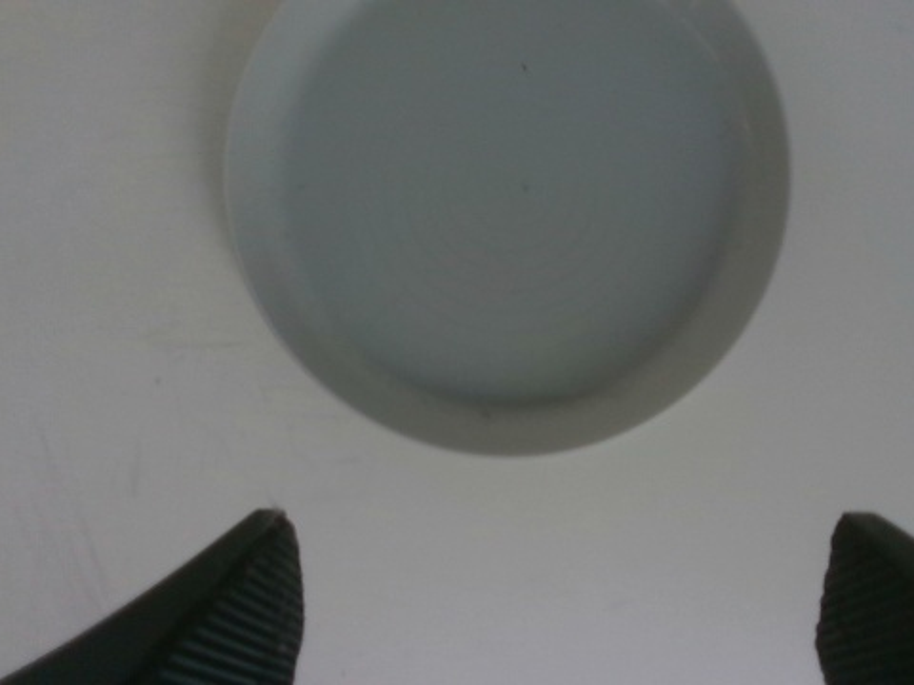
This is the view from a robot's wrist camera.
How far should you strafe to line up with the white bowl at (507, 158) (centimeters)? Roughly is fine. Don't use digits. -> one centimetre left
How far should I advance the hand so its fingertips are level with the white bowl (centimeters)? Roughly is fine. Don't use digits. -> twenty centimetres
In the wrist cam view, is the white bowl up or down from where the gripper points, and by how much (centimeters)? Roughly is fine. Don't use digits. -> three centimetres up
